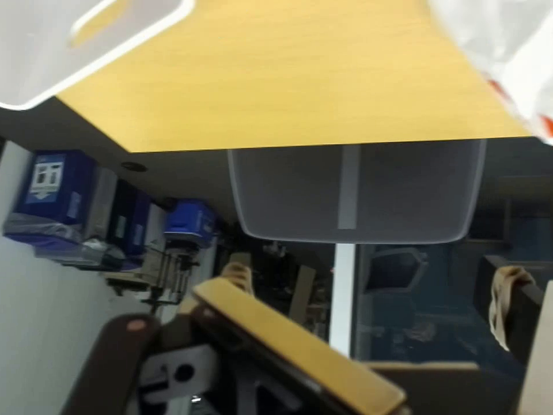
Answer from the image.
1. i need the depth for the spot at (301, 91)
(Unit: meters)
0.64
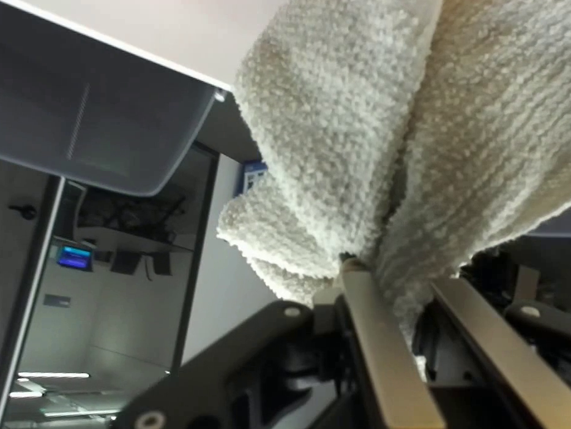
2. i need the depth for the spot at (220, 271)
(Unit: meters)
4.07
